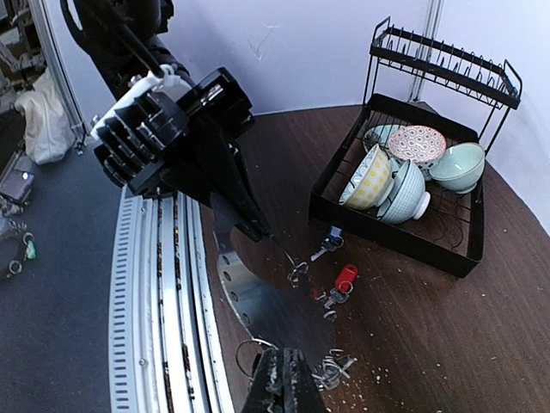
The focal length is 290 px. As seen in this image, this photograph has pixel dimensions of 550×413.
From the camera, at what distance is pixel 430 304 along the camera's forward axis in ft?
1.243

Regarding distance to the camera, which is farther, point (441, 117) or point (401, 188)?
point (441, 117)

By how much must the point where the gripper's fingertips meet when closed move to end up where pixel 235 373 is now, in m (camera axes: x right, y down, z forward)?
(-0.056, 0.157, 0.229)

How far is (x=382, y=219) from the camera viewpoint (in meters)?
0.430

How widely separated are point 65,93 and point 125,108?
70.8 cm

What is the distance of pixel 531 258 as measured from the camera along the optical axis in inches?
16.48

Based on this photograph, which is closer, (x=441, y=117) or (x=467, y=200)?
(x=467, y=200)

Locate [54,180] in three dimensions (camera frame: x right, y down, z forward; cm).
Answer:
(-53.4, -5.7, 55.3)

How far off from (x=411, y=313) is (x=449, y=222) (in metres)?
0.198

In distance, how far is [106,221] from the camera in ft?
1.564

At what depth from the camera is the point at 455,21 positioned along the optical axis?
1.947 feet

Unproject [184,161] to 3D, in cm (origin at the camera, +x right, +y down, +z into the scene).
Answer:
(-5.8, -2.6, 17.2)

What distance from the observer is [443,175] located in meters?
0.488

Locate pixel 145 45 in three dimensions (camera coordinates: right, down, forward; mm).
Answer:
(-87, -104, 159)

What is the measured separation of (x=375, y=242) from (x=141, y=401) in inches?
15.94

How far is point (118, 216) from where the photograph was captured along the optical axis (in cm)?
48.6

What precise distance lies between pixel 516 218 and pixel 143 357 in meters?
0.736

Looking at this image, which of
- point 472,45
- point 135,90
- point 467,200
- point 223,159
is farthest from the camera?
point 472,45

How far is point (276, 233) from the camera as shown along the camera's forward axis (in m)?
0.469

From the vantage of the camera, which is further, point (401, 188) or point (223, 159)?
point (401, 188)

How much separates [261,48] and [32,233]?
0.674 m

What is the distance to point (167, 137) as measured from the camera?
3.91 inches

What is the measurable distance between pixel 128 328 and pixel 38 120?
55.7cm

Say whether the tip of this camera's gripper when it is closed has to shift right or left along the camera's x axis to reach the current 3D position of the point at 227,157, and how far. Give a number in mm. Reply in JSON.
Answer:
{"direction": "left", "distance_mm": 33}

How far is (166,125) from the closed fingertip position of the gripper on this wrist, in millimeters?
94

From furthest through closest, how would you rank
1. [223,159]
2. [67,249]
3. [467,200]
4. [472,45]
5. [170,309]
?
[472,45]
[467,200]
[67,249]
[170,309]
[223,159]

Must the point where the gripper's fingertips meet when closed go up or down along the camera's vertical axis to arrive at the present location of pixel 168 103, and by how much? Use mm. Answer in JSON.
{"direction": "up", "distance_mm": 96}
